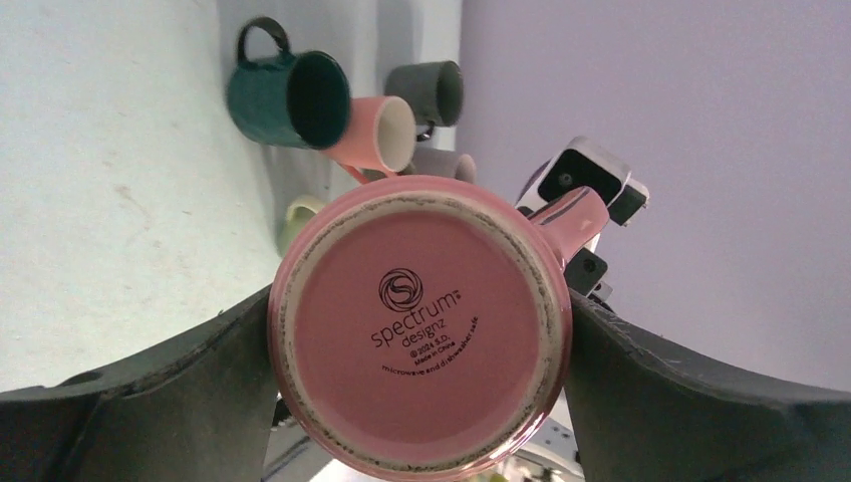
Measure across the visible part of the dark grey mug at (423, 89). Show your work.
True span ≈ 10.2 cm
Edge pixels: (420, 63), (430, 137)
Apparent span = √((430 - 420)² + (137 - 63)²) = 75 px
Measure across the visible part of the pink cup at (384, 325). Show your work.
True span ≈ 7.9 cm
Edge pixels: (269, 316), (570, 340)
Apparent span = √((570 - 269)² + (340 - 316)²) = 302 px
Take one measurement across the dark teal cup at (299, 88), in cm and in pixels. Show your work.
True span ≈ 10.9 cm
Edge pixels: (233, 73), (350, 100)
Apparent span = √((350 - 233)² + (100 - 73)²) = 120 px
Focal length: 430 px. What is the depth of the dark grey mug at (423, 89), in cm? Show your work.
Depth = focal length × true span / apparent span = 430 × 10.2 / 75 = 58.5 cm
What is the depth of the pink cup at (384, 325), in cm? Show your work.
Depth = focal length × true span / apparent span = 430 × 7.9 / 302 = 11.2 cm
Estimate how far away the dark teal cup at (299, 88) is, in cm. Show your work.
Depth = focal length × true span / apparent span = 430 × 10.9 / 120 = 39.1 cm
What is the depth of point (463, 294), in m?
0.112
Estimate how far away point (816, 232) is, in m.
0.633
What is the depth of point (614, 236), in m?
0.774
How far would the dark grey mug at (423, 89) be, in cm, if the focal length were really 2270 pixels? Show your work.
Depth = focal length × true span / apparent span = 2270 × 10.2 / 75 = 308.7 cm
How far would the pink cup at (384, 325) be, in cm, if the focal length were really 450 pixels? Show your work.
Depth = focal length × true span / apparent span = 450 × 7.9 / 302 = 11.8 cm
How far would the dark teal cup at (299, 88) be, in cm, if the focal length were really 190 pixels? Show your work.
Depth = focal length × true span / apparent span = 190 × 10.9 / 120 = 17.3 cm
